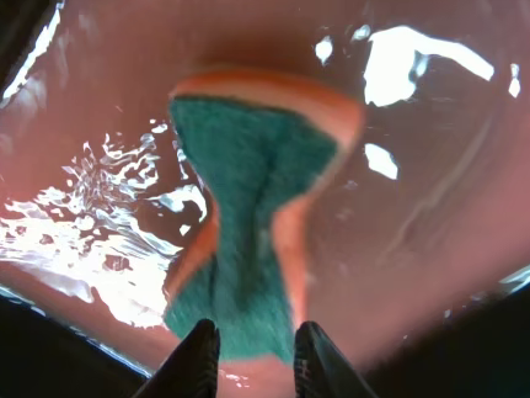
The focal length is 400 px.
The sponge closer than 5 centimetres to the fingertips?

yes

